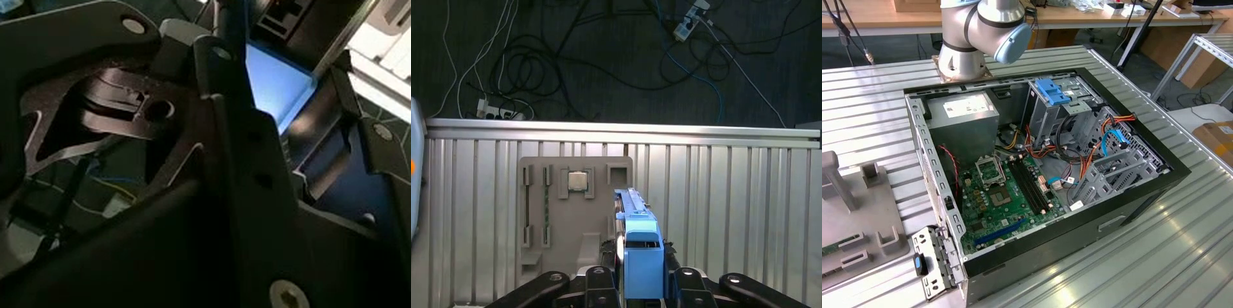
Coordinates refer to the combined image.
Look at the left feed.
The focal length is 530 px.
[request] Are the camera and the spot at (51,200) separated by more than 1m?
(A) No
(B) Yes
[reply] B
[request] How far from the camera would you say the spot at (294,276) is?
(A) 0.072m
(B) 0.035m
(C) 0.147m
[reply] A
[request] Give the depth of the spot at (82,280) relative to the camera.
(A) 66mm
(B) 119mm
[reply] A
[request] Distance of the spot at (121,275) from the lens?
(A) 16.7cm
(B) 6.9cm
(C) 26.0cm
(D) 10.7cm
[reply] B
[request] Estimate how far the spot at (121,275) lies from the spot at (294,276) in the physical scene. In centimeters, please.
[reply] 2.2cm.
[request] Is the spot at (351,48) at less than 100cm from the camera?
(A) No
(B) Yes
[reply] B
